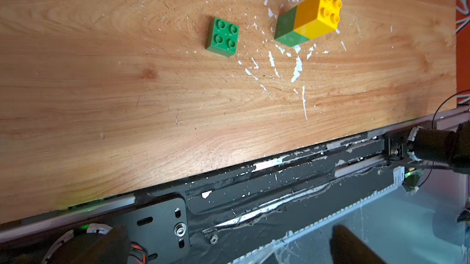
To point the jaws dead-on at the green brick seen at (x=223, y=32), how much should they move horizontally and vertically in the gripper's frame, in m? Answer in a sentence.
Aligning the claw with the green brick seen at (x=223, y=32) in the end effector's frame takes 0.005 m to the left and 0.065 m up.

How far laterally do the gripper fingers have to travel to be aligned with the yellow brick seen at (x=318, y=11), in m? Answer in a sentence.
The left/right displacement of the yellow brick seen at (x=318, y=11) relative to the tool tip is 0.097 m to the right.

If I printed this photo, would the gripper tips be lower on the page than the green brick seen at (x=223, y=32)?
Yes.

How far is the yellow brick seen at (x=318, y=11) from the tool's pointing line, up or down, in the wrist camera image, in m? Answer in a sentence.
Relative to where the jaws point in the wrist view, the yellow brick seen at (x=318, y=11) is 0.084 m up.

